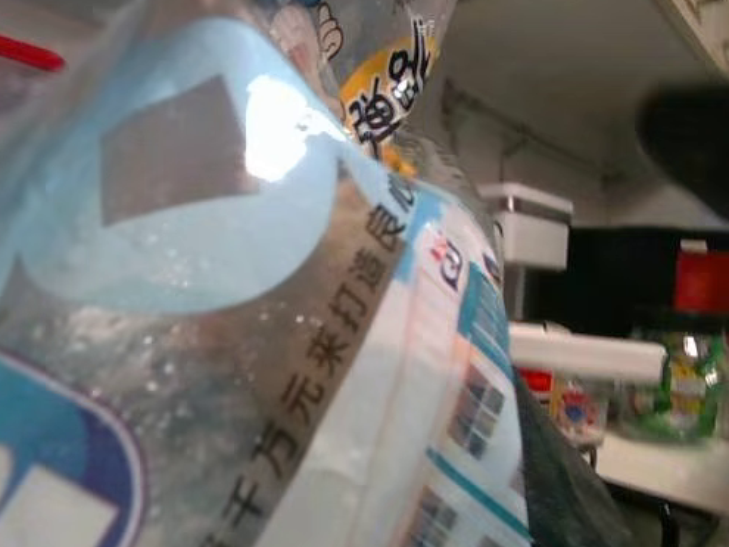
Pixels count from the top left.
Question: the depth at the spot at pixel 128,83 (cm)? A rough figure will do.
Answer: 5 centimetres

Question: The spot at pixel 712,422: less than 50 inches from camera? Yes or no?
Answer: yes

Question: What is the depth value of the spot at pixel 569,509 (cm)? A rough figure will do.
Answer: 6 centimetres

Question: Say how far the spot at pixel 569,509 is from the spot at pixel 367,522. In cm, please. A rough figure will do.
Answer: 3 centimetres

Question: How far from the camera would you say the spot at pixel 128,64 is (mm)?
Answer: 56 millimetres

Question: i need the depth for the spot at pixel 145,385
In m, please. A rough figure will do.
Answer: 0.04 metres

